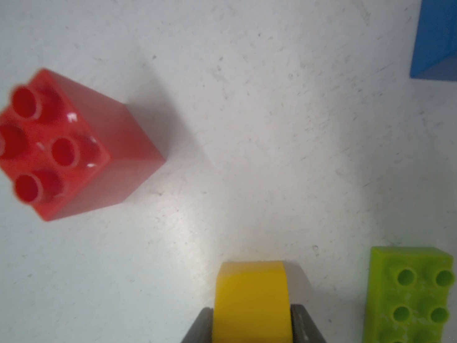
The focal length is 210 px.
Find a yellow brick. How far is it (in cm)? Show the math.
Location: (252, 335)
Edges: (213, 318), (290, 317)
Span in the image = sqrt((290 - 213)^2 + (318 - 317)^2) = 77 px
Real span ≈ 2.9 cm
Distance from the camera = focal length * real span / span in the image = 210 * 2.9 / 77 = 7.9 cm
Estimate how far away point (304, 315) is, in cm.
8.5
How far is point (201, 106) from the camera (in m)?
0.093
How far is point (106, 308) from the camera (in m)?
0.109
